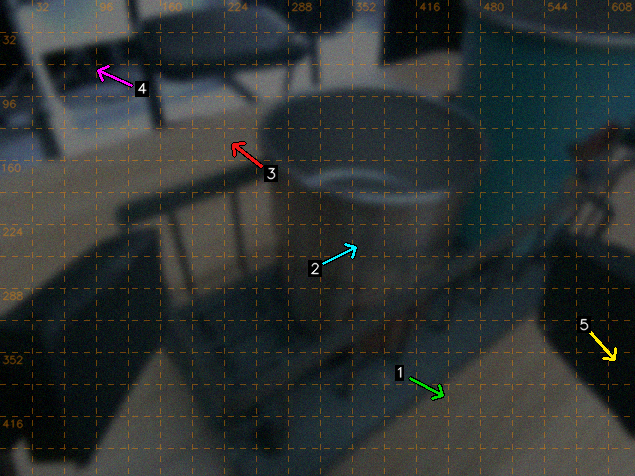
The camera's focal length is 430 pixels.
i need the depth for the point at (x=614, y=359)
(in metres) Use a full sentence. The camera depth at the point at (x=614, y=359) is 0.076 metres.
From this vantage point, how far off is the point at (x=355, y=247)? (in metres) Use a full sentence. The camera sees the point at (x=355, y=247) at a depth of 0.137 metres.
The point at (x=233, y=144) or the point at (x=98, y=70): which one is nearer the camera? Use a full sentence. Of the point at (x=233, y=144) and the point at (x=98, y=70), nearest the camera position is the point at (x=233, y=144).
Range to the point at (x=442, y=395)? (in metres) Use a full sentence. In this image, the depth of the point at (x=442, y=395) is roughly 0.218 metres.
